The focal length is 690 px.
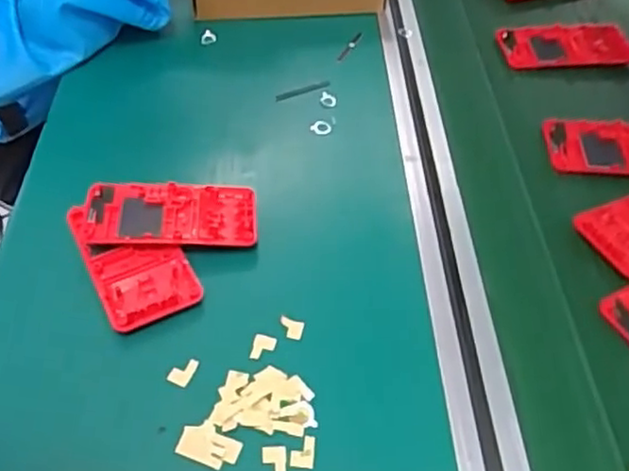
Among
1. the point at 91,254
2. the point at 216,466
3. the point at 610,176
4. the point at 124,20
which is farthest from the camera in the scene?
the point at 124,20

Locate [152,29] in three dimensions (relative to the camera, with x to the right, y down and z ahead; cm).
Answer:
(-15.6, -19.9, 64.3)

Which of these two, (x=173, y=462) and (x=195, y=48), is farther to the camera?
(x=195, y=48)

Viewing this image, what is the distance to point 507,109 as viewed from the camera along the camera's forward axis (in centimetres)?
63.7

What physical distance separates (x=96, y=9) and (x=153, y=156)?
0.146m

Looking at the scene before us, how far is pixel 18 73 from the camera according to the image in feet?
1.990

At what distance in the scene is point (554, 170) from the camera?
0.569 meters

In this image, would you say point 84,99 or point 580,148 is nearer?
point 580,148

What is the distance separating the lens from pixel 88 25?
61.8cm

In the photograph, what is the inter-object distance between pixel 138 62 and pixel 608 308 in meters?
0.457

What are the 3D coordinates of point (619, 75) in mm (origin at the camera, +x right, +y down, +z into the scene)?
(291, -156, 672)

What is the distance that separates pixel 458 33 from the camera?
70.9 cm

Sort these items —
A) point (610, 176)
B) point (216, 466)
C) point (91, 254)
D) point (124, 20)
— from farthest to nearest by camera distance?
point (124, 20) → point (610, 176) → point (91, 254) → point (216, 466)

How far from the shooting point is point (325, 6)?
27.39 inches

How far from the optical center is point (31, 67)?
0.604m

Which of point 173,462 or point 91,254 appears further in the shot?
point 91,254

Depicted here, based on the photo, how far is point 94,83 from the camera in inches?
25.11

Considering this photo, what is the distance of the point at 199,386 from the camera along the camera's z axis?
42.5 cm

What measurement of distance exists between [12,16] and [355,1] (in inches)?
13.06

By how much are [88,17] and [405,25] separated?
30.5cm

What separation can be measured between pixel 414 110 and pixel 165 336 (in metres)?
0.297

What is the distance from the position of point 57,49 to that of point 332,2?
0.910 ft

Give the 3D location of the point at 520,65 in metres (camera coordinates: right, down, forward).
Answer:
(0.195, -0.163, 0.660)
